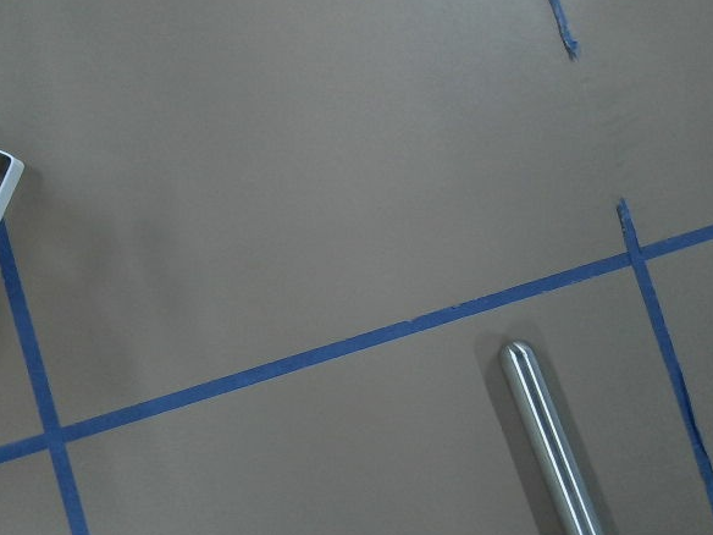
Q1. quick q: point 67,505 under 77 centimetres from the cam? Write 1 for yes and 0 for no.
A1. 1

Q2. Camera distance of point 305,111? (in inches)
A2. 15.1 inches

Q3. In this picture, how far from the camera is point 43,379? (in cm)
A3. 34.9 centimetres

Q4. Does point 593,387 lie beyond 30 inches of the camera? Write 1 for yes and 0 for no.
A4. 0

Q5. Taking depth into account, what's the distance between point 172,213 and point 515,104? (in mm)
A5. 246 millimetres

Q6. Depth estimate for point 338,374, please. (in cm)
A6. 36.9 centimetres

